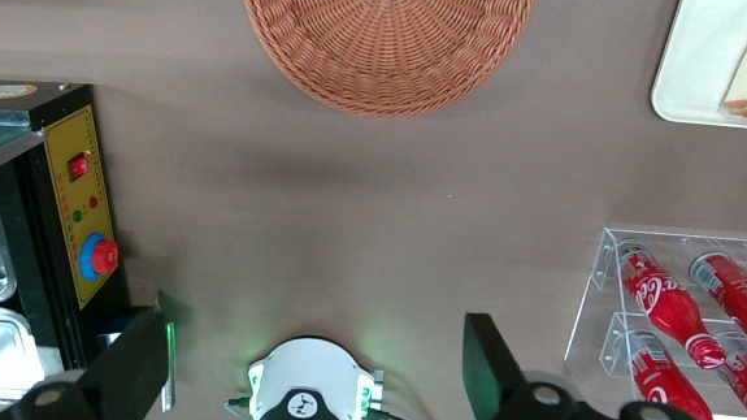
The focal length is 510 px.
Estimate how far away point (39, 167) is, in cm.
51.4
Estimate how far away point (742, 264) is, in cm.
63.4
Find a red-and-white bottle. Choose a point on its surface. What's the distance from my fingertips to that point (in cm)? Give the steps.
Where the fingertips would meet: pixel (319, 320), depth ≈ 16.3 cm
Red-and-white bottle: pixel (660, 295), depth ≈ 55.1 cm
Forward = object depth - fingertip depth = 55.1 - 16.3 = 38.8 cm
Right of the fingertips ≈ 34.6 cm
Down from the fingertips ≈ 9.8 cm
Straight-line distance = sqrt(forward^2 + right^2 + down^2) = sqrt(38.8^2 + 34.6^2 + 9.8^2) = 52.9 cm
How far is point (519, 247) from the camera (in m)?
0.662
